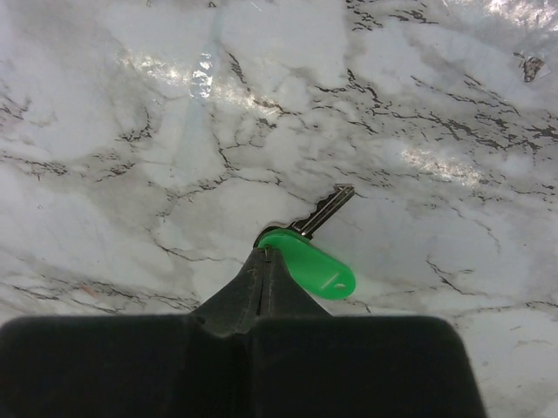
> How far away does the spot at pixel <107, 303> sit from the point where this was shot? Roughly is fine.
About 20 cm
> How far away does the spot at pixel <250, 97> sit from the point where this was shot? Roughly is fine.
About 12 cm
> How far away does the spot at pixel <485, 216> sit from the point where this was shot? Roughly is fine.
About 13 cm
> How far away does the spot at pixel <321, 300> sit from the point where this was shot? Roughly is fine.
About 17 cm
> How far away does the spot at pixel <532, 151> sit from the point where this was shot? Roughly is fine.
About 11 cm
> How far away does the spot at pixel <486, 97> sit from the point where this was shot? Roughly is fine.
About 11 cm
> How far away does the spot at pixel <271, 198> sit from the point where this was shot? Roughly is fine.
About 14 cm
> How far is the spot at pixel <271, 198> to the spot at pixel <485, 216>? Roughly is fine.
About 8 cm
